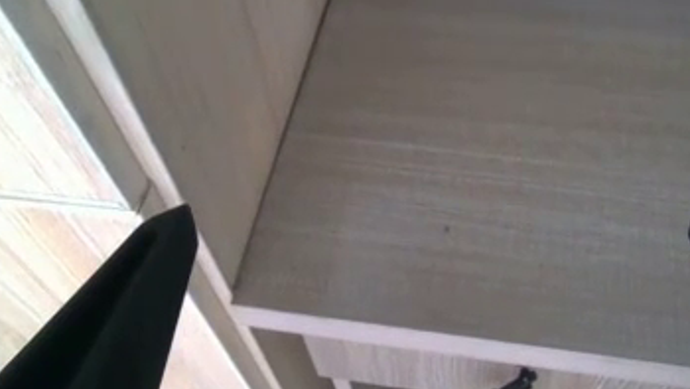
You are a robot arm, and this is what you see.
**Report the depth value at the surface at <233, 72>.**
Looks like 33.5 centimetres.

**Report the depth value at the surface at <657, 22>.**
Looks like 46.2 centimetres.

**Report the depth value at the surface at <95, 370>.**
Looks like 8.7 centimetres.

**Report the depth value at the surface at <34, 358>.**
Looks like 8.7 centimetres.

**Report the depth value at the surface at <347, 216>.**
Looks like 38.5 centimetres.

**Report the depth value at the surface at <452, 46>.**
Looks like 45.6 centimetres.

